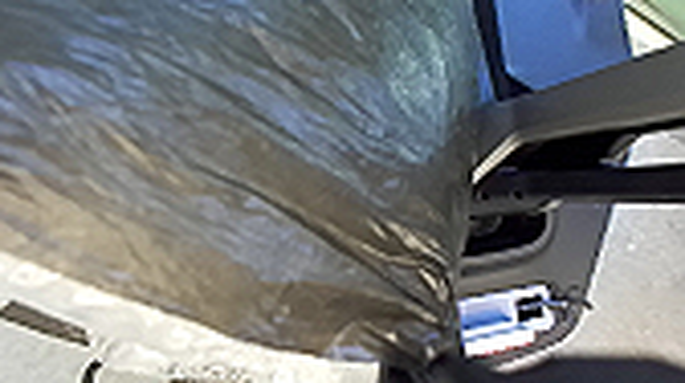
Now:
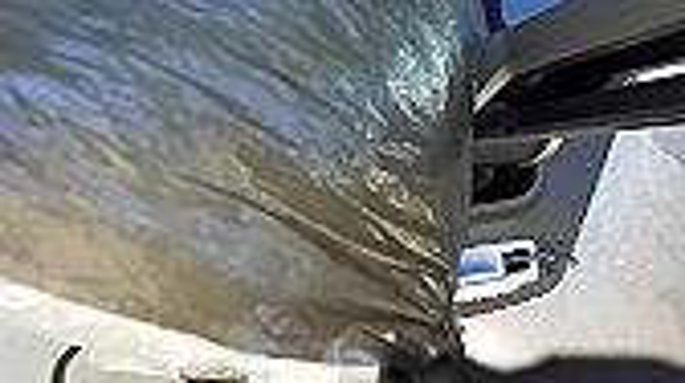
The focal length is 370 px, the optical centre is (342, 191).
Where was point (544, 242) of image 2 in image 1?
[556, 287]
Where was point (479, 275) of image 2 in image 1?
[489, 326]
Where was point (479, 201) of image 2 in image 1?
[484, 250]
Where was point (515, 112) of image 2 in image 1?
[524, 176]
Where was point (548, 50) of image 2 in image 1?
[553, 125]
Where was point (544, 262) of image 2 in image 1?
[557, 309]
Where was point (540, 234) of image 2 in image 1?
[551, 279]
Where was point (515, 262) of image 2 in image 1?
[526, 311]
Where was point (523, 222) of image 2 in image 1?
[533, 268]
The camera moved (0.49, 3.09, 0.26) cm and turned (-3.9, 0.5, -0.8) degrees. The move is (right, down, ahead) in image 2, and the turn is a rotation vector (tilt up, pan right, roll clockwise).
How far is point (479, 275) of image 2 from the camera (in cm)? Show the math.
Match in image 1: (489, 326)
Lens distortion: small
Without the rotation = (489, 326) rotated by (3.9, -0.5, 0.8) degrees = (480, 300)
Shift in y = 300 - 275 = 25 px
Pixels from centre = 300 - 191 = 109 px
Depth = (focal length · move down - pixels from centre · move ahead) / shift = (370 · 3.09 - 109 · 0.26) / 25 = (1143.3 - 28.34) / 25 = 1114.96 / 25 = 44.6 cm
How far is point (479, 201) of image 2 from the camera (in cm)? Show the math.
Match in image 1: (484, 250)
Lens distortion: small
Without the rotation = (484, 250) rotated by (3.9, -0.5, 0.8) degrees = (478, 226)
Shift in y = 226 - 201 = 25 px
Pixels from centre = 226 - 191 = 35 px
Depth = (focal length · move down - pixels from centre · move ahead) / shift = (370 · 3.09 - 35 · 0.26) / 25 = (1143.3 - 9.1) / 25 = 1134.2 / 25 = 45.4 cm
